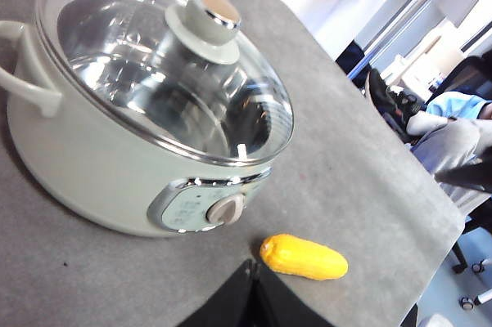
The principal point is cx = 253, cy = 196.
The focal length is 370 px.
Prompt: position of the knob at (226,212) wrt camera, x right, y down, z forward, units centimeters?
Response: [-2.4, 1.4, 33.5]

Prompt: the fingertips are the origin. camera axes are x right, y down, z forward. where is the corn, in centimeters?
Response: [4.0, 3.9, 29.1]

